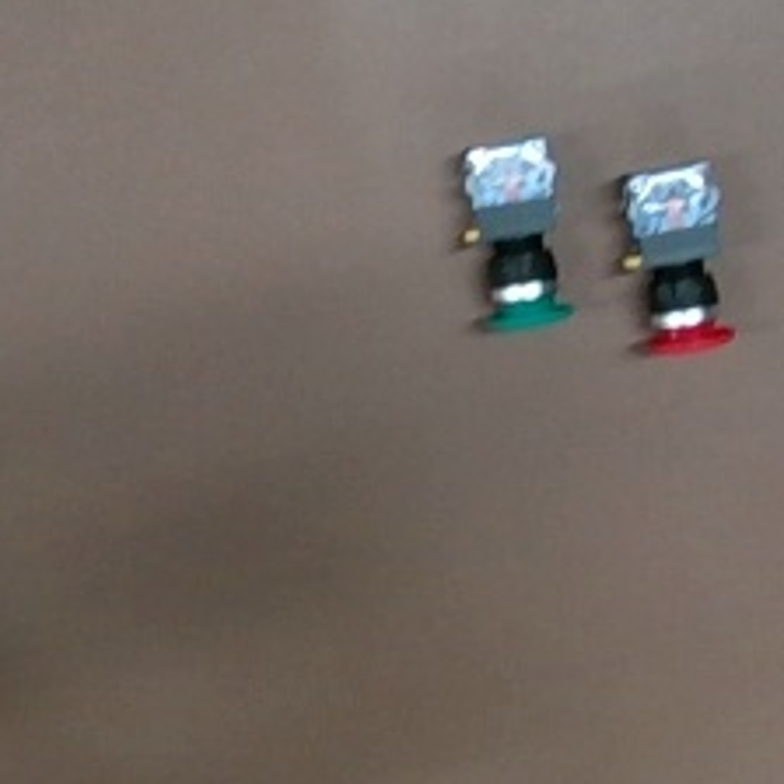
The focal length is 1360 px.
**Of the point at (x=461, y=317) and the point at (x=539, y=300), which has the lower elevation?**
point at (x=461, y=317)

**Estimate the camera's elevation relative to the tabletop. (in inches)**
23.2

